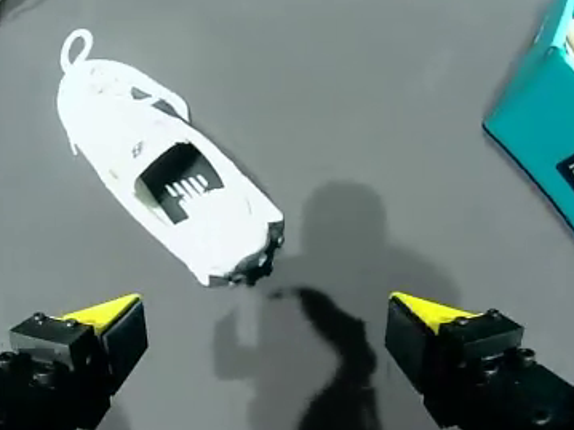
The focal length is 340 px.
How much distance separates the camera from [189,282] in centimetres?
29.8

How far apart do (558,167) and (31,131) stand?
1.988ft

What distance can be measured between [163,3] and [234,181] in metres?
0.31

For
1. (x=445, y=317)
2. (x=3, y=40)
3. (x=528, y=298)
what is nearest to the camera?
(x=445, y=317)

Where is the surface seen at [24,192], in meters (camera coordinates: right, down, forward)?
(-0.323, -0.019, 0.328)

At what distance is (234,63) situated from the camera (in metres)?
0.34

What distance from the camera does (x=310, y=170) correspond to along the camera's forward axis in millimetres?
309

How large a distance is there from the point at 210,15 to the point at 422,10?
26.2 cm

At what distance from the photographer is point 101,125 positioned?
0.23 meters

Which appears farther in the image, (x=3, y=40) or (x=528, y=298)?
(x=3, y=40)

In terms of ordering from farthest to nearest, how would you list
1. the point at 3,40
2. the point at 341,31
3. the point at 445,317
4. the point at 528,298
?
1. the point at 3,40
2. the point at 341,31
3. the point at 528,298
4. the point at 445,317

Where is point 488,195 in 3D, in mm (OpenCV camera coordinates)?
(198, -14, 291)

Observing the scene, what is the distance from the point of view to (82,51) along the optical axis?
343 millimetres

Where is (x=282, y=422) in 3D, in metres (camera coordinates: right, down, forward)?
(-0.001, 0.190, 0.267)

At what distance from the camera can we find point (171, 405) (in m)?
0.28

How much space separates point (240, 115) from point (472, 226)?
251 mm

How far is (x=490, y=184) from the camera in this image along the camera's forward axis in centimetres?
29.3

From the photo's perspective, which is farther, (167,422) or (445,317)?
(167,422)

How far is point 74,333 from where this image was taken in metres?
0.07

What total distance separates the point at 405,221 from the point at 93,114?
28.7 centimetres

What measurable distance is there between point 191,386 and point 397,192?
26.1cm

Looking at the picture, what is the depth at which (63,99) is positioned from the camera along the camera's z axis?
279 mm

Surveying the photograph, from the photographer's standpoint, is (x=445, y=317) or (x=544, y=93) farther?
(x=544, y=93)
